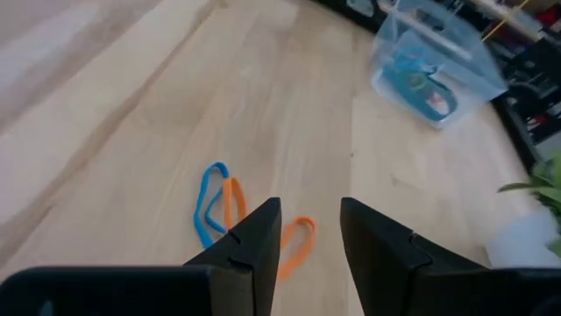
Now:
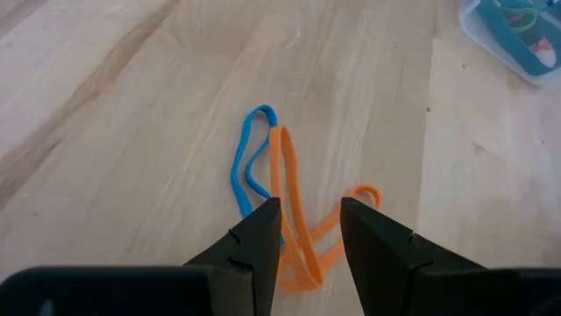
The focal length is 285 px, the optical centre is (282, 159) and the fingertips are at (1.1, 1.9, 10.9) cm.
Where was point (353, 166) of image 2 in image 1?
[293, 203]
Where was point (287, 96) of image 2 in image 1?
[235, 154]
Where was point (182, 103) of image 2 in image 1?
[153, 166]
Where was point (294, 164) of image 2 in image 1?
[244, 205]
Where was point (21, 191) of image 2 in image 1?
[22, 248]
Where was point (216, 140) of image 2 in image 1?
[181, 192]
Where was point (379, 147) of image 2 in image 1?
[313, 187]
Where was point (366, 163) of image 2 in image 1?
[304, 200]
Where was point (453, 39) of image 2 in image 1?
[369, 98]
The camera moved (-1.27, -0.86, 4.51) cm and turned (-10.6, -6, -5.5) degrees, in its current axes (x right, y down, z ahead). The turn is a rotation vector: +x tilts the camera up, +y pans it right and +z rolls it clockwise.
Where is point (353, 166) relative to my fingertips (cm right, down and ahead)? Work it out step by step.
In image 1: (293, 203)
Lens distortion: small
With the camera's turn undone = (293, 203) rotated by (10.6, 6, 5.5) degrees = (321, 152)
Disparity in x = 321 - 353 = -32 px
Pixels from centre = 321 - 282 = 39 px
Depth = (focal length * move right - pixels from centre * move ahead) / disparity = (285 * (-1.27) - 39 * 4.51) / (-32) = (-361.95 - 175.89) / (-32) = -537.84 / (-32) = 16.8 cm
Right of the camera = (x - centre x) * depth / focal length = (353 - 282) * 16.8 / 285 = 4.2 cm
Down from the camera = (y - centre y) * depth / focal length = (166 - 159) * 16.8 / 285 = 0.4 cm
Offset = (right, down, depth) - fingertips = (4.2, 0.4, 16.8) - (1.1, 1.9, 10.9) = (3.1, -1.5, 5.9) cm
Between the fingers? no
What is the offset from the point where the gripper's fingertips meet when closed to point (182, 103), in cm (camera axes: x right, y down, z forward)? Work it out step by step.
In image 1: (153, 166)
Lens distortion: small
With the camera's turn undone = (153, 166) rotated by (10.6, 6, 5.5) degrees = (188, 103)
Disparity in x = 188 - 182 = 6 px, too small to triangulate
Depth by eye: about 14.3 cm
Right of the camera = (x - centre x) * depth / focal length = (182 - 282) * 14.3 / 285 = -5.0 cm
Down from the camera = (y - centre y) * depth / focal length = (103 - 159) * 14.3 / 285 = -2.8 cm
Offset = (right, down, depth) - fingertips = (-5.0, -2.8, 14.3) - (1.1, 1.9, 10.9) = (-6.1, -4.7, 3.4) cm
Between the fingers? no
